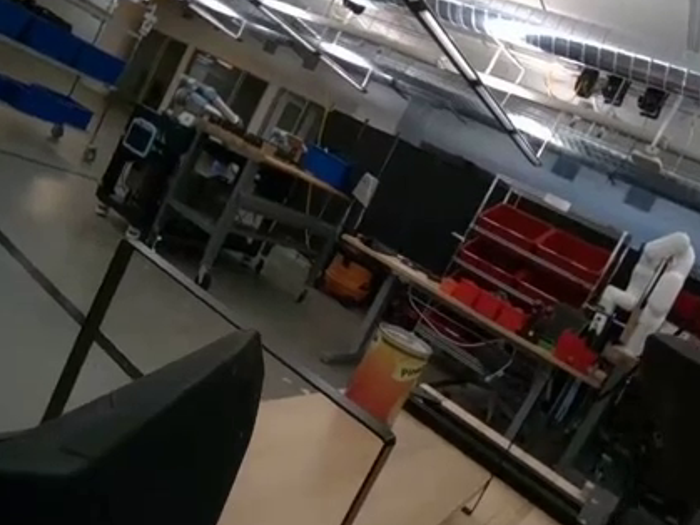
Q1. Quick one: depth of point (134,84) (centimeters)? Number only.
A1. 453

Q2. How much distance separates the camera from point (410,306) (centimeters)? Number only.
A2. 388

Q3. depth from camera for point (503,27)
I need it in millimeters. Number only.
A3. 3380

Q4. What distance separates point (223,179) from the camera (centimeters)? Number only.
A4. 401

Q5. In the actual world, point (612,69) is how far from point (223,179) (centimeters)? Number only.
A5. 273

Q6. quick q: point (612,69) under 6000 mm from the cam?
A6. Yes

